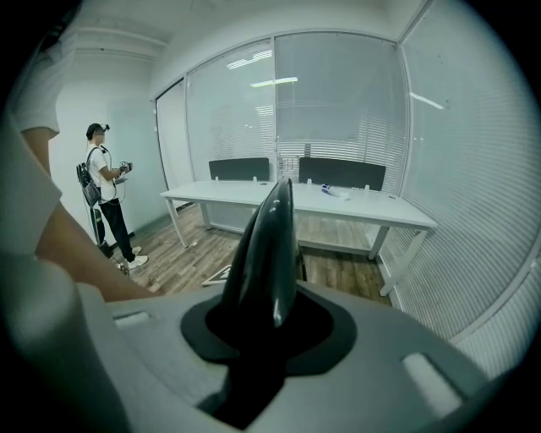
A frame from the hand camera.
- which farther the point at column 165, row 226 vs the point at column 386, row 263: The point at column 165, row 226
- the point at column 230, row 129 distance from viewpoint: 119.6 centimeters
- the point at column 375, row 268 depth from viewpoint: 108.0 centimeters
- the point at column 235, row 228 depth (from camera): 177.3 centimeters
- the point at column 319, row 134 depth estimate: 96.7 centimeters
